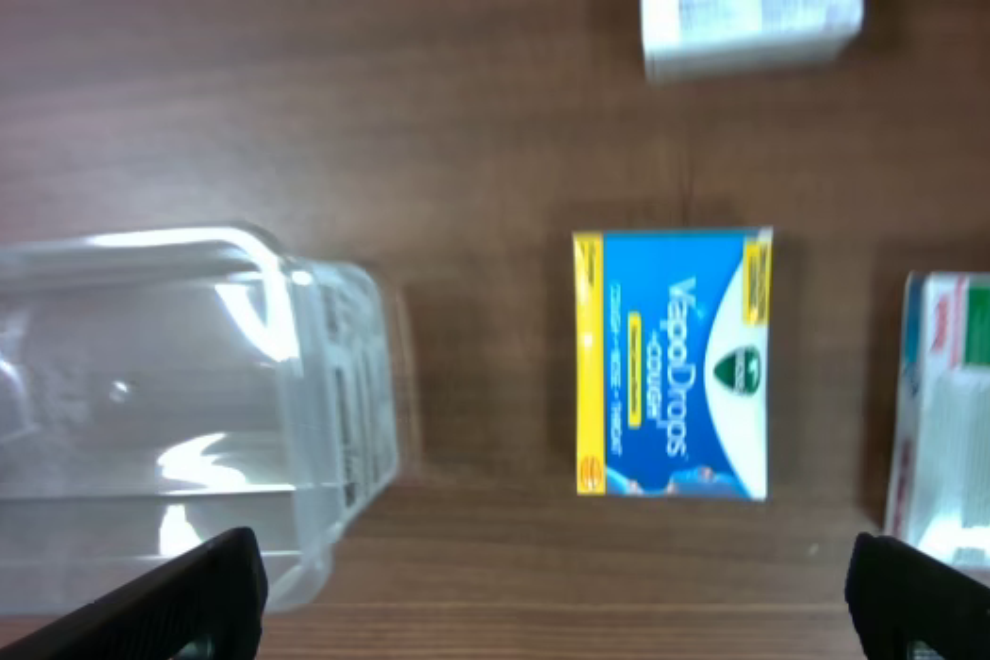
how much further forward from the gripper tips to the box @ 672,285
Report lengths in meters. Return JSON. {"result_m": 0.163}
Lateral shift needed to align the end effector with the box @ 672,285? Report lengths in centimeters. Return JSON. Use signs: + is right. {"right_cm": 4.0}
